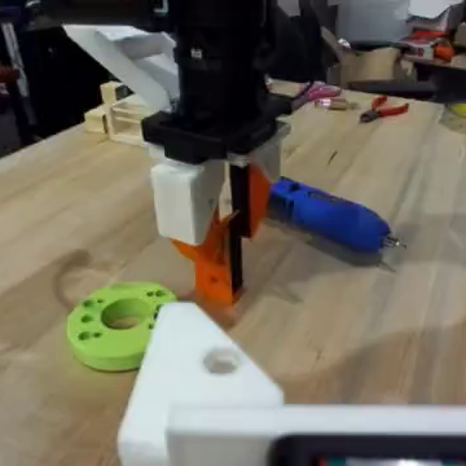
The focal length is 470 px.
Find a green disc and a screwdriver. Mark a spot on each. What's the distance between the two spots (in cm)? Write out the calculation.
Green disc: pixel (111, 319), depth ≈ 39.0 cm
Screwdriver: pixel (307, 207), depth ≈ 49.9 cm
Difference across the image ≈ 19.5 cm
Depth difference = 49.9 − 39.0 = 10.9 cm
Straight-line distance = √(difference across the image² + depth difference²) = √(19.5² + 10.9²) = 22.3 cm
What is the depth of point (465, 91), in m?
2.141
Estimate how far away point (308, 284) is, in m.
0.445
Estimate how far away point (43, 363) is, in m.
0.359
